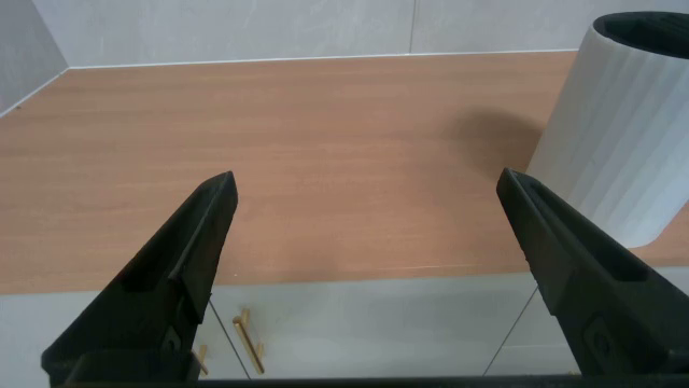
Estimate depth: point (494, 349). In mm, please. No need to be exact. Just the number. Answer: 545
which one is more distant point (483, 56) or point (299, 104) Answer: point (483, 56)
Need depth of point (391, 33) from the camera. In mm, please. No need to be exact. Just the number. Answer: 753
